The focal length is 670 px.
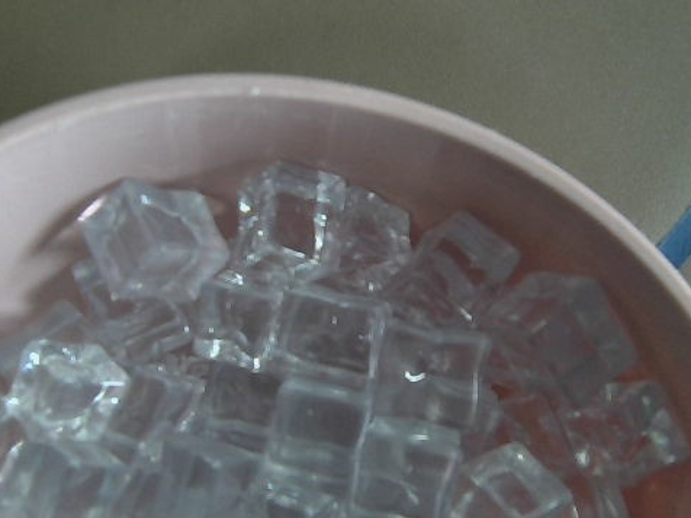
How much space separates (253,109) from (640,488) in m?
0.124

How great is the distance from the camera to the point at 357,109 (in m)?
0.114

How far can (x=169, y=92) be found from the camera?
4.50 inches

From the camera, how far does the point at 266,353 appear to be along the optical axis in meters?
0.162

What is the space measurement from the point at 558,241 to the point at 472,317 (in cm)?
3.0

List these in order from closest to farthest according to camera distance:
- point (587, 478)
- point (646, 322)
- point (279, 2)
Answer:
1. point (646, 322)
2. point (587, 478)
3. point (279, 2)

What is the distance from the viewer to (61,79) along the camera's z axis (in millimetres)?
216

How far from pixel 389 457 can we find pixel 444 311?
0.122 ft

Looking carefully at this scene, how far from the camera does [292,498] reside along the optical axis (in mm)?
160

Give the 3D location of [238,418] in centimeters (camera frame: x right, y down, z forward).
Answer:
(-2.6, 3.9, 16.3)

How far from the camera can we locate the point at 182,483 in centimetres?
16.3

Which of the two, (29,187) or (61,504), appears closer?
(29,187)

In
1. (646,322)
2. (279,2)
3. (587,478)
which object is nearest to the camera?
(646,322)

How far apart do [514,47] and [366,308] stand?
0.103 meters

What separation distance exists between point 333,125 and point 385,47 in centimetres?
9.4

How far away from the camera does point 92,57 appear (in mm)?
215

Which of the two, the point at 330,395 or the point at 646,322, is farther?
the point at 330,395

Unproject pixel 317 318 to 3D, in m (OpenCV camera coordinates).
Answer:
(-0.007, 0.014, 0.159)

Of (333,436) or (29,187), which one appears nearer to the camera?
(29,187)

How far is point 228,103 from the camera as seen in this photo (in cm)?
11.9

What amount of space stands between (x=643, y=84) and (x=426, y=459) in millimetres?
136

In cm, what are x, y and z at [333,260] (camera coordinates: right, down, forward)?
(-0.3, 0.0, 16.2)

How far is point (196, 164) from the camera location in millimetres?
157
